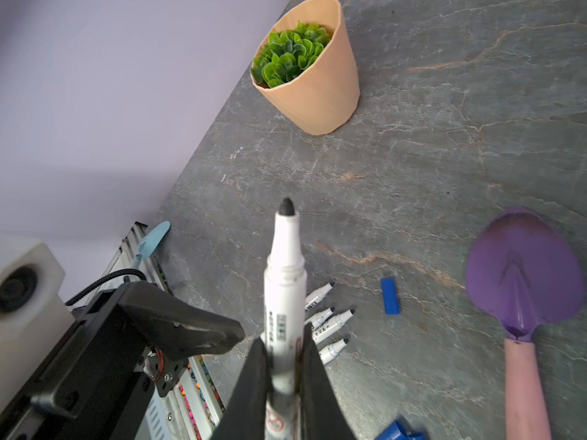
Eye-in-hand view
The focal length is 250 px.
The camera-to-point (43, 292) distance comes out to 0.113 m.
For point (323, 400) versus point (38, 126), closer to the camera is point (323, 400).
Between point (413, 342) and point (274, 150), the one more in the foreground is point (413, 342).
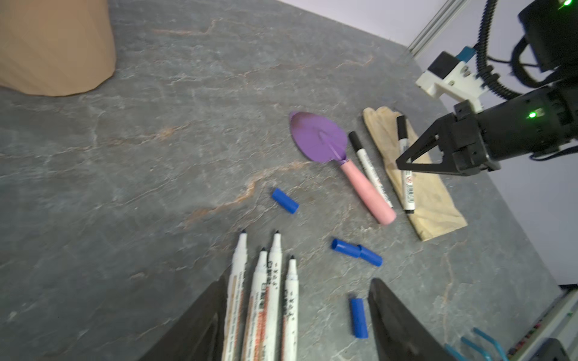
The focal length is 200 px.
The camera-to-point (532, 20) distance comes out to 0.179 m.
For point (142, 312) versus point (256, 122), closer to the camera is point (142, 312).
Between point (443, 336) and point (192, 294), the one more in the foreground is point (192, 294).
